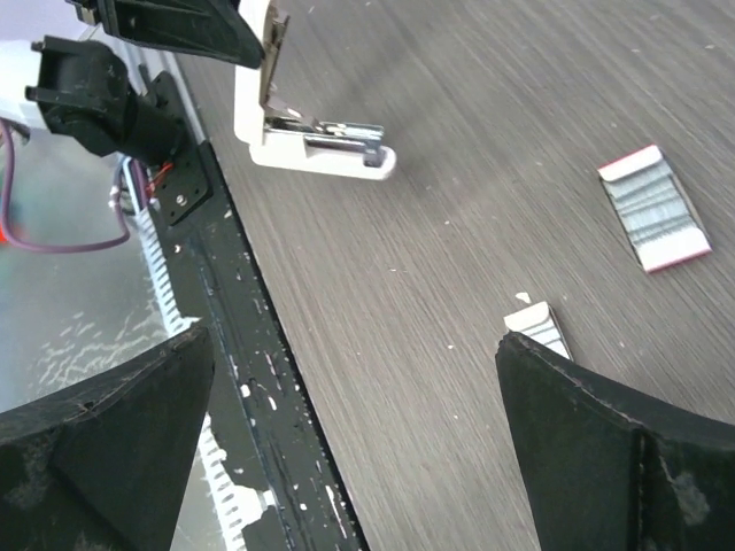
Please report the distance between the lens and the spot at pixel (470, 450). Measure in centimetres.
34.1 cm.

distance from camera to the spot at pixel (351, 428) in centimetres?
38.9 cm.

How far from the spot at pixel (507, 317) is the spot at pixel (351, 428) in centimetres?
15.1 cm.

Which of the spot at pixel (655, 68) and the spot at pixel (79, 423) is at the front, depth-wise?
The spot at pixel (79, 423).

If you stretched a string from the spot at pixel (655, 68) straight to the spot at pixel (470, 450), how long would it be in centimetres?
28.5 cm.

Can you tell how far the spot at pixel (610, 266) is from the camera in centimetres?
32.0 cm.

